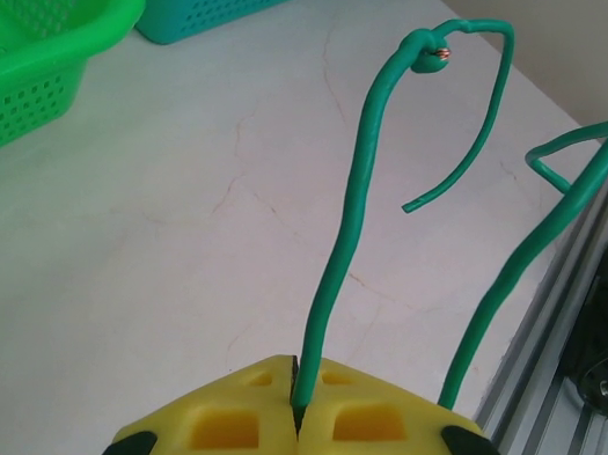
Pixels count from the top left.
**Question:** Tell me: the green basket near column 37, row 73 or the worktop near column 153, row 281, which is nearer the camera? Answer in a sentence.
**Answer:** It's the green basket.

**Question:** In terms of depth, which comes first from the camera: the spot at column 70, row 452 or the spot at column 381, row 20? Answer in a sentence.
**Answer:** The spot at column 70, row 452 is the nearer one.

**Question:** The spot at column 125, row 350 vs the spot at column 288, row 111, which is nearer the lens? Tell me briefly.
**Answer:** Should be the spot at column 125, row 350.

